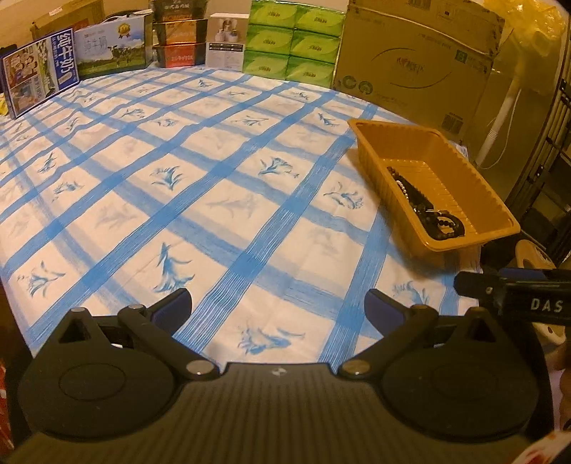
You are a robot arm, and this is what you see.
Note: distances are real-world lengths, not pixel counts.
### how far apart pixel (409, 237) and pixel (237, 163)
about 0.254 m

### I'd like the distance from the camera to pixel (315, 299).
about 0.247 m

### depth of pixel (405, 276)
about 0.278 m

